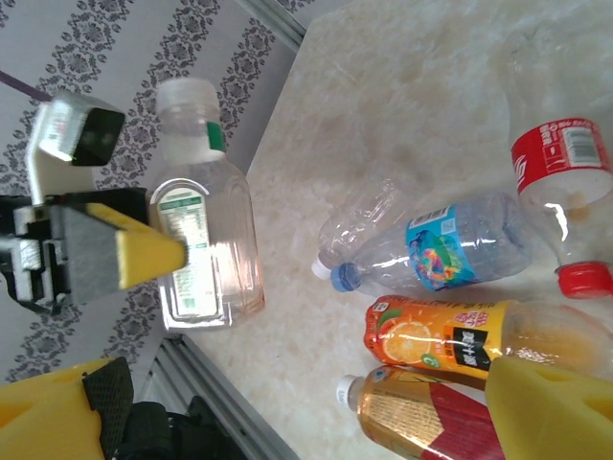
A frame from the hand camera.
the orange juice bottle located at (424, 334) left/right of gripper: Right.
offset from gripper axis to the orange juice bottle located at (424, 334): Right by 94 millimetres, then down by 129 millimetres.
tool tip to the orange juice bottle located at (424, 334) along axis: 165 millimetres.
